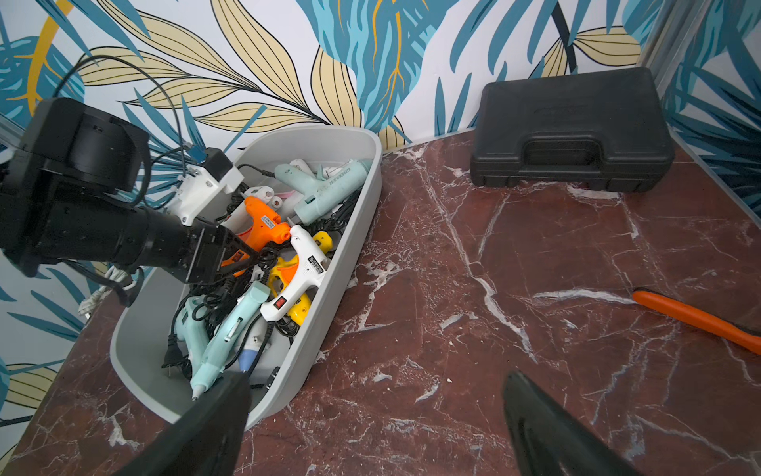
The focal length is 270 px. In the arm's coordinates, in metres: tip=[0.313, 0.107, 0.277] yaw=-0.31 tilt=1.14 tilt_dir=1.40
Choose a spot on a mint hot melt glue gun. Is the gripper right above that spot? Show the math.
Mint hot melt glue gun: pixel (329, 192)
Spot straight below the gripper: (444, 434)
Error right in the image ≈ -0.136 m
Error up in the image ≈ 0.307 m
Image right, in the arm's axes = (cos(yaw), sin(yaw)) = (cos(-0.31), sin(-0.31)) = (0.952, -0.305)
Image up, in the arm's axes = (-sin(yaw), cos(yaw)) = (0.305, 0.952)
Move = error right × image right + error up × image up = -0.136 × (0.952, -0.305) + 0.307 × (0.305, 0.952) = (-0.036, 0.334) m
Target = tip + move = (0.313, 0.107) + (-0.036, 0.334) = (0.277, 0.441) m
Length of the move = √((-0.036)² + 0.334²) = 0.336 m
Lined up (within 0.02 m)? 0.336 ≥ 0.02, so no
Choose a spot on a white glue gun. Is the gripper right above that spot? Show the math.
White glue gun: pixel (313, 260)
Spot straight below the gripper: (444, 434)
Error right in the image ≈ -0.150 m
Error up in the image ≈ 0.188 m
Image right, in the arm's axes = (cos(yaw), sin(yaw)) = (cos(-0.31), sin(-0.31)) = (0.952, -0.305)
Image up, in the arm's axes = (-sin(yaw), cos(yaw)) = (0.305, 0.952)
Move = error right × image right + error up × image up = -0.150 × (0.952, -0.305) + 0.188 × (0.305, 0.952) = (-0.085, 0.225) m
Target = tip + move = (0.313, 0.107) + (-0.085, 0.225) = (0.228, 0.332) m
Length of the move = √((-0.085)² + 0.225²) = 0.241 m
Lined up (within 0.02 m)? 0.241 ≥ 0.02, so no
